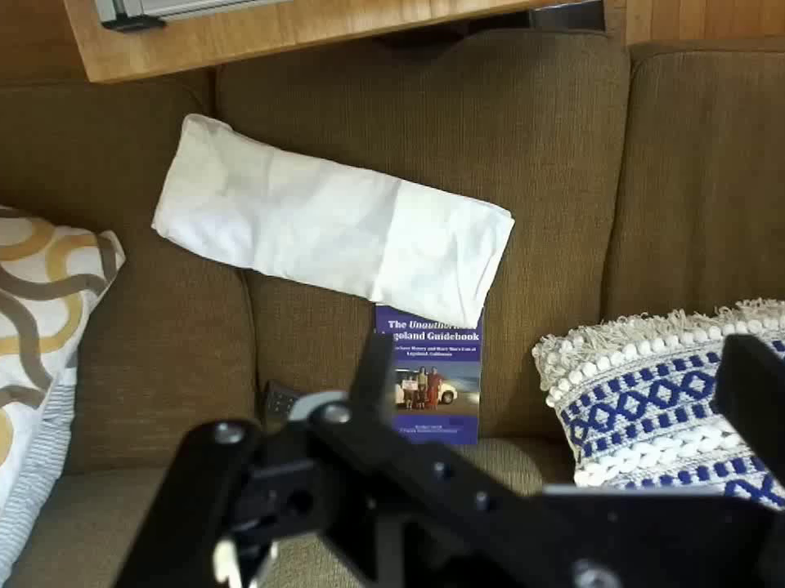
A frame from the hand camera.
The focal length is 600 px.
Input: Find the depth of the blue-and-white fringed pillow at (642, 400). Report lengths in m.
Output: 0.761 m
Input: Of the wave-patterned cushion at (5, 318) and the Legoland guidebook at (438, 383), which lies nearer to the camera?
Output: The wave-patterned cushion
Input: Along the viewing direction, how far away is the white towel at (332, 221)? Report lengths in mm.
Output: 811 mm
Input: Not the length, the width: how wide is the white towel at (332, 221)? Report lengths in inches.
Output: 7.0 in
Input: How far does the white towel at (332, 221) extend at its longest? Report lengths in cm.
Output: 45.5 cm
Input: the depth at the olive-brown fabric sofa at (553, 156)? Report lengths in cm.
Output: 78.6 cm
